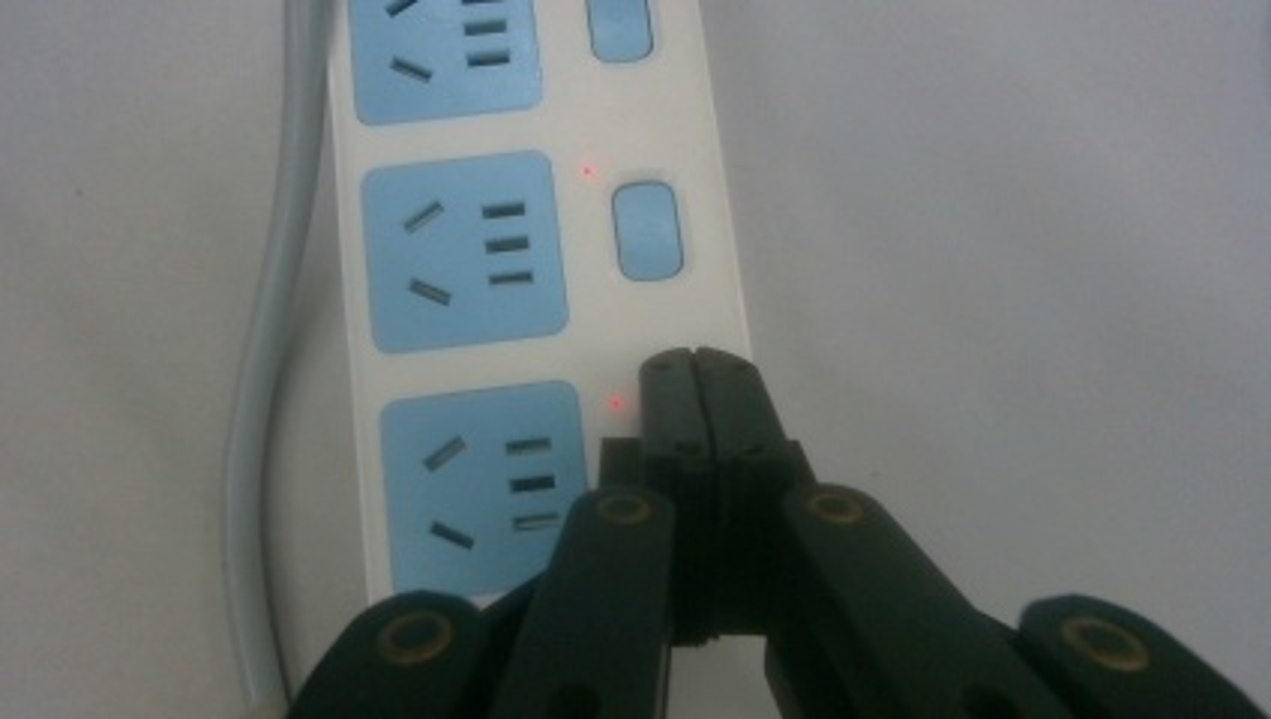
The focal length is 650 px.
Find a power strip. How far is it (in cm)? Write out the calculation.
Pixel: (541, 250)
Edges: (345, 303), (737, 272)
Apparent span = sqrt((737 - 345)**2 + (303 - 272)**2) = 393 px
True span ~ 6.8 cm
Depth = focal length * true span / apparent span = 650 * 6.8 / 393 = 11.2 cm
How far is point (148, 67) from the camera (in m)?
0.147
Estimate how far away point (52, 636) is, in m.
0.131
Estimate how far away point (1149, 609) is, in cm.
13.8
